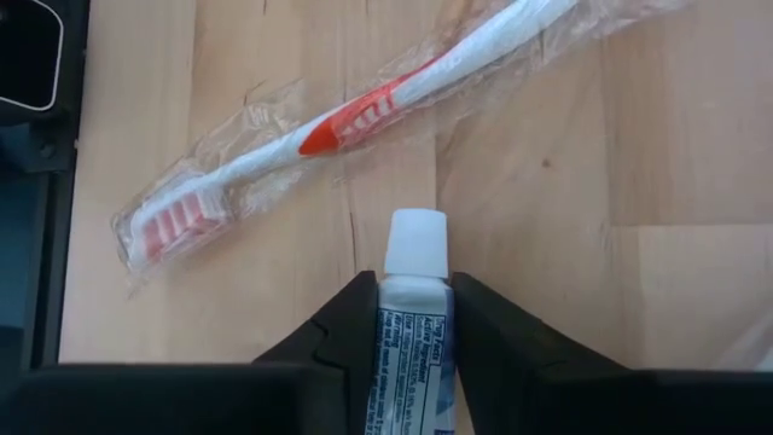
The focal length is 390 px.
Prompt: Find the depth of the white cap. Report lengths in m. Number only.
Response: 0.091

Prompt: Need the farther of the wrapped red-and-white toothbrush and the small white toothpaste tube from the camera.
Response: wrapped red-and-white toothbrush

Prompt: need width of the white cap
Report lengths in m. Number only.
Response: 0.014

